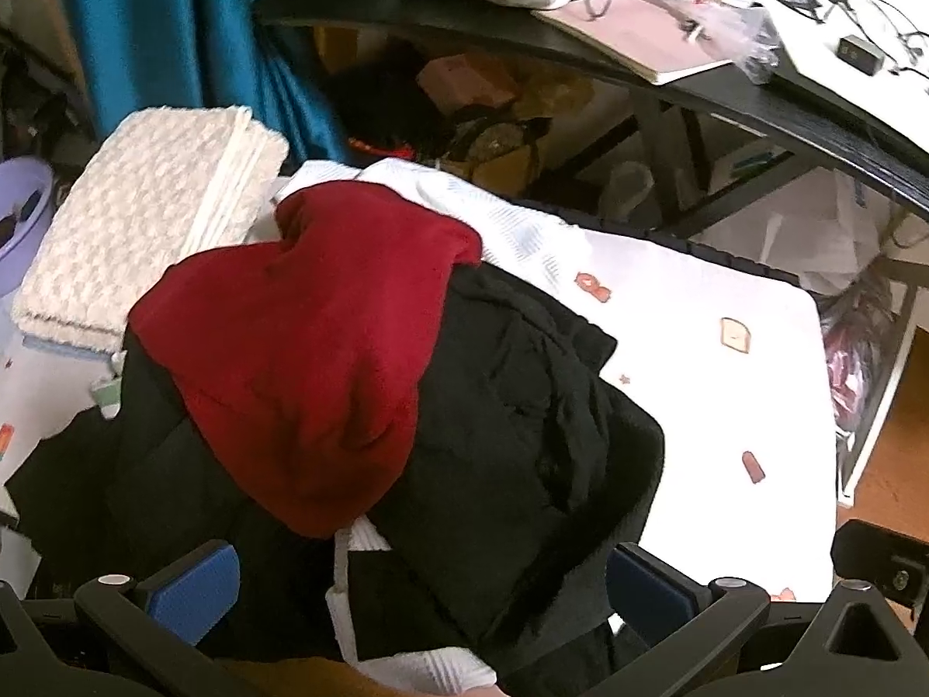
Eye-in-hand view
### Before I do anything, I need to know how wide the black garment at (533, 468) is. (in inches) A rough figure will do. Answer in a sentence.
The width across the black garment at (533, 468) works out to 7 inches.

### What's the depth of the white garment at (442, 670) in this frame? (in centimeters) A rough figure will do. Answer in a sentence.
The distance from the camera to the white garment at (442, 670) is 38 centimeters.

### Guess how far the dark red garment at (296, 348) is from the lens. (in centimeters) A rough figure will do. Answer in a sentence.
In this image, the depth of the dark red garment at (296, 348) is roughly 40 centimeters.

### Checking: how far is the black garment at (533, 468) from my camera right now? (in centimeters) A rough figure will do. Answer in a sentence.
Seen from the camera, the black garment at (533, 468) lies at a depth of 44 centimeters.

